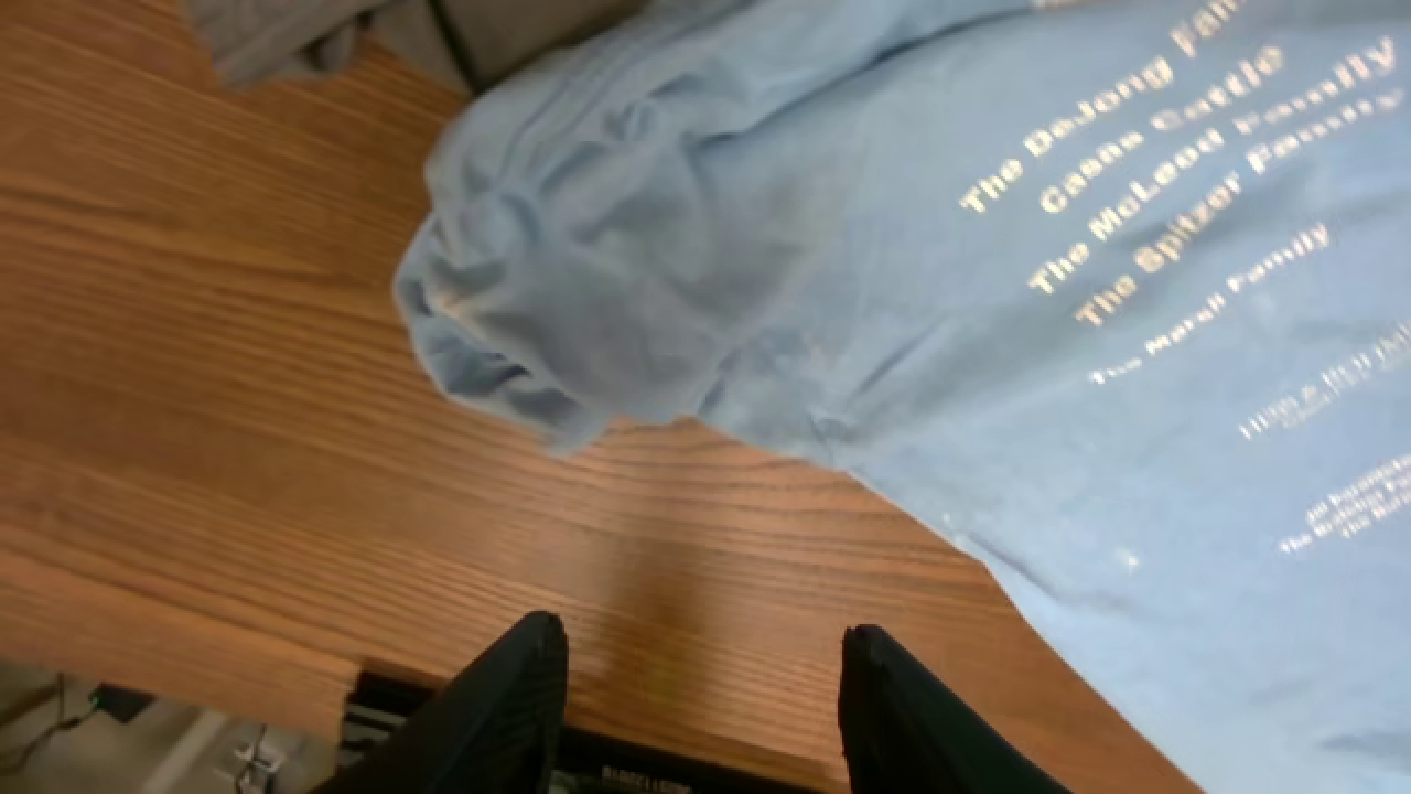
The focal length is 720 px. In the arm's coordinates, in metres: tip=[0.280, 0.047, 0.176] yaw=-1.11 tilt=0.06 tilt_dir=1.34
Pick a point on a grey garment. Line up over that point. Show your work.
Grey garment: pixel (468, 40)
Spot straight below the gripper: (729, 284)
Gap right in the image ≈ -0.065 m
Gap up in the image ≈ 0.078 m
Image right, in the arm's axes = (cos(yaw), sin(yaw)) = (cos(-1.11), sin(-1.11)) = (0.445, -0.896)
Image up, in the arm's axes = (-sin(yaw), cos(yaw)) = (0.896, 0.445)
Move = gap right * image right + gap up * image up = -0.065 * (0.445, -0.896) + 0.078 * (0.896, 0.445) = (0.041, 0.093) m
Target = tip + move = (0.280, 0.047) + (0.041, 0.093) = (0.321, 0.140) m
Length of the move = sqrt(0.041^2 + 0.093^2) = 0.102 m
Lined up before the move (within 0.02 m)? 0.102 >= 0.02, so no
